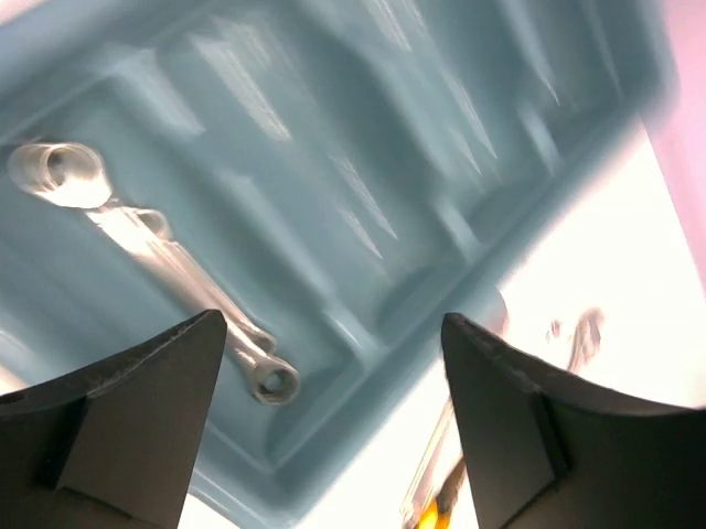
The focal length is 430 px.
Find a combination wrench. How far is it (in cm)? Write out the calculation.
Location: (166, 276)
Edges: (29, 144), (299, 384)
Size in the image = √((299 - 29)² + (384 - 144)²) = 361 px
Actual size ≈ 23.3 cm
Depth = focal length · actual size / size in the image = 430 · 23.3 / 361 = 27.8 cm
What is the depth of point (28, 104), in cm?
23.0
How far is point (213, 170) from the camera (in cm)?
30.1
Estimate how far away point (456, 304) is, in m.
0.311
